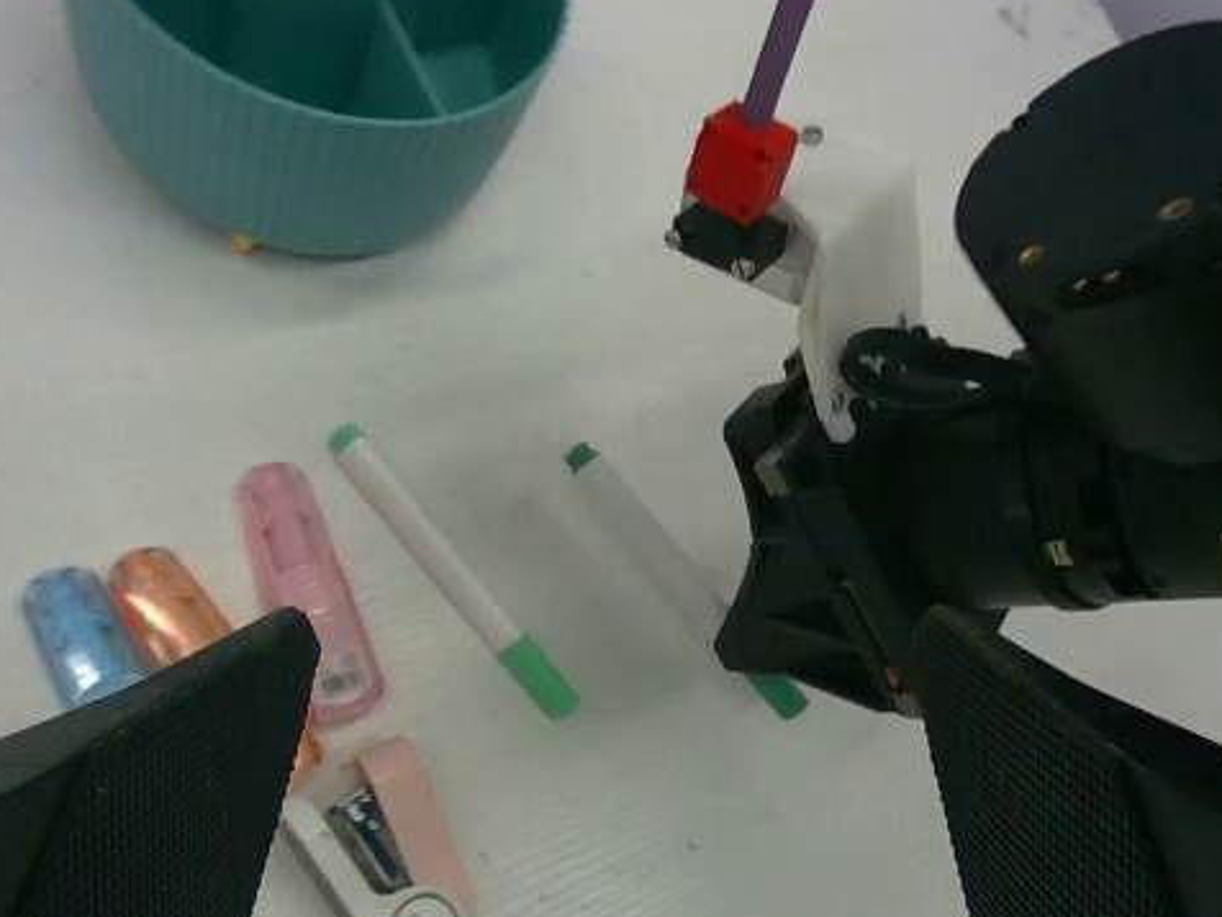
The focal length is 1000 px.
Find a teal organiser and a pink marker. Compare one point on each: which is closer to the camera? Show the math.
Teal organiser: pixel (335, 142), depth ≈ 27.9 cm
Pink marker: pixel (301, 579), depth ≈ 31.0 cm
Comparison: 27.9 < 31.0
Closer to the camera: teal organiser
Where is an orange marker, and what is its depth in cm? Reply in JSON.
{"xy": [180, 617], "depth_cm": 29.2}
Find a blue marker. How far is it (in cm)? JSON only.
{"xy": [75, 640], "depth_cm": 27.8}
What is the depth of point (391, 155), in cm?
29.1
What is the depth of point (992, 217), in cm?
17.0
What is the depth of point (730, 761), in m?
0.367
